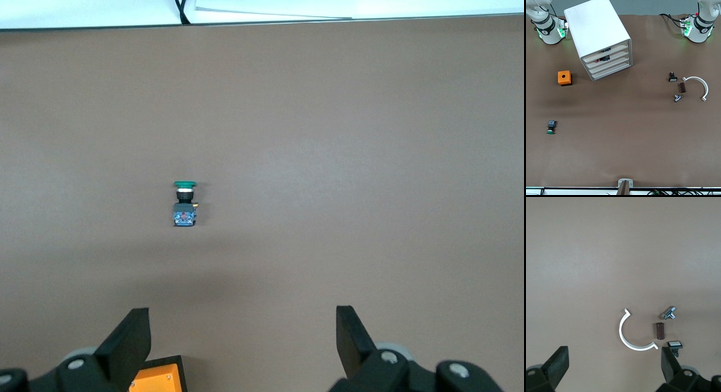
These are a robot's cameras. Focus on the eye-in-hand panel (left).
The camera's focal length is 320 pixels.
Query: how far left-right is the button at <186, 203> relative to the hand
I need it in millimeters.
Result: Left by 120mm.
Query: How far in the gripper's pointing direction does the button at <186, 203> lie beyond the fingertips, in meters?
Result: Approximately 0.387m.
